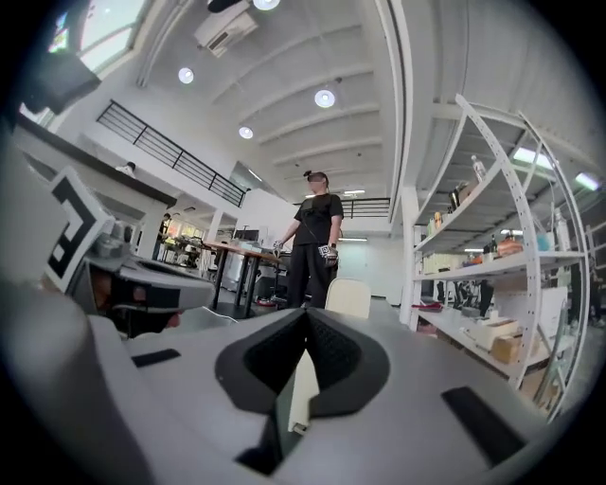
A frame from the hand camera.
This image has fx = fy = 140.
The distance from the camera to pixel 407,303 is 173.2cm.
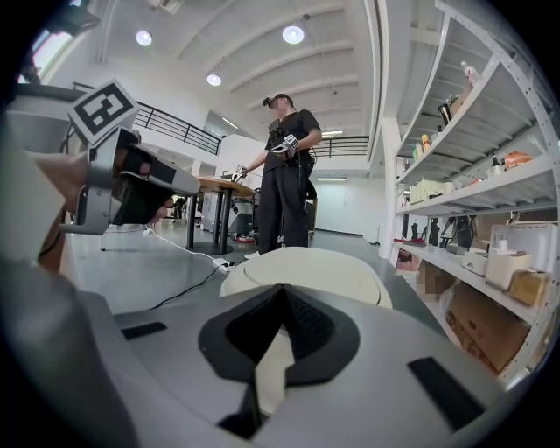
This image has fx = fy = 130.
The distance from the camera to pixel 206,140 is 471.0cm.
